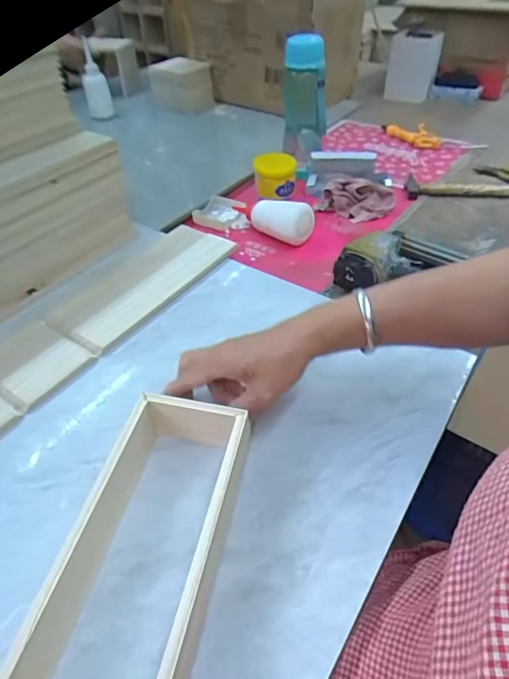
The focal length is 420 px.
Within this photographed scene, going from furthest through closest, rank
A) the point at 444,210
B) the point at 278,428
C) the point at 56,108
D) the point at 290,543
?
the point at 444,210, the point at 56,108, the point at 278,428, the point at 290,543

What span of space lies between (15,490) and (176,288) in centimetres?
31.1

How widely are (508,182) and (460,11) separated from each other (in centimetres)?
63.6

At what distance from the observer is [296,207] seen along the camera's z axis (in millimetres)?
663

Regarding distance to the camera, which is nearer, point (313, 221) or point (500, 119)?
point (313, 221)

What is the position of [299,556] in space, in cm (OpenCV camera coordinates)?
(3.6, 17.3, 33.9)

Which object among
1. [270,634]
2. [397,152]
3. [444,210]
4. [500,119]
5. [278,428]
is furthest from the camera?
[500,119]

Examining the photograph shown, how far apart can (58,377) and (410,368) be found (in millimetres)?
394

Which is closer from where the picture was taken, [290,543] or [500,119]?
[290,543]

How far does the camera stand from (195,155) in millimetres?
1007

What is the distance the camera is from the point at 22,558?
1.137 ft

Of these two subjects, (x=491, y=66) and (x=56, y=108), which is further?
(x=491, y=66)

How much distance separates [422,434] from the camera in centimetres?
41.6

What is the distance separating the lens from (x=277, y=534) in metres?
0.352

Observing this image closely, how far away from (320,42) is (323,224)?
0.985ft

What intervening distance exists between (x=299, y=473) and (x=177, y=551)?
12.4 centimetres

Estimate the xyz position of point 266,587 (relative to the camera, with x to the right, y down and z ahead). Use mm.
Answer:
(9, 189, 324)

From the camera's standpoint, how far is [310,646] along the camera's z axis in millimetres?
297

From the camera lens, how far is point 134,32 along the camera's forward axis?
1.711 meters

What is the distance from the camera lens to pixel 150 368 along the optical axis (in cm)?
48.4

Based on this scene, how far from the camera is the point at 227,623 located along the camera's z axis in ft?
1.007

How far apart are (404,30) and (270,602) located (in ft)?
4.464

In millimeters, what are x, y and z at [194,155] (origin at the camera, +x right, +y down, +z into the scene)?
(-142, -437, 1008)
